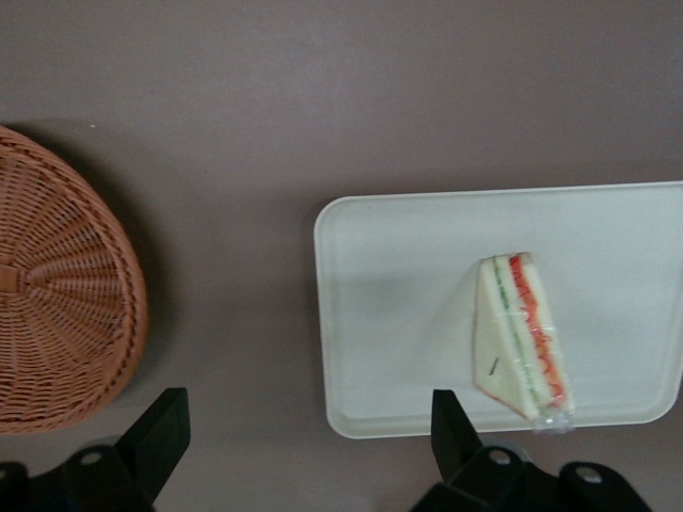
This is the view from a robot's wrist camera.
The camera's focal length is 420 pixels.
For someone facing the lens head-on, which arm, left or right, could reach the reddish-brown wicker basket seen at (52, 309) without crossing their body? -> right
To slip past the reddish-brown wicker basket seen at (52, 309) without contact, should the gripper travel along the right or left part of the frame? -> right
